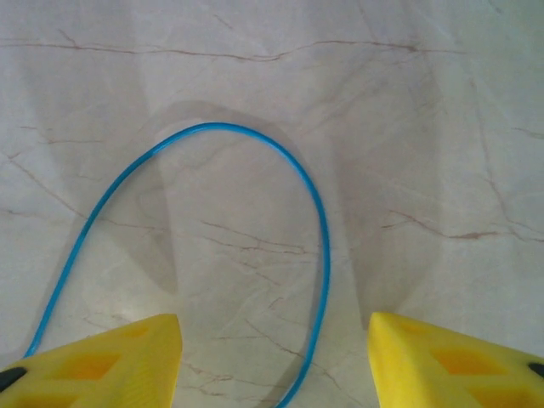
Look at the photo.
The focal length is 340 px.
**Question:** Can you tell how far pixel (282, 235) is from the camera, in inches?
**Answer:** 3.8 inches

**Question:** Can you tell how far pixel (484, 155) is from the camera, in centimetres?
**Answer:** 8.9 centimetres

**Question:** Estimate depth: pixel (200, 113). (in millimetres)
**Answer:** 95 millimetres

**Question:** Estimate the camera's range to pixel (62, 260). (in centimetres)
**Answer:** 10.2 centimetres

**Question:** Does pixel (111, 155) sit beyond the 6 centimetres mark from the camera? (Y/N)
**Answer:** Y

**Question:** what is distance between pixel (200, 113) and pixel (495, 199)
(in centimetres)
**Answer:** 8.5 centimetres

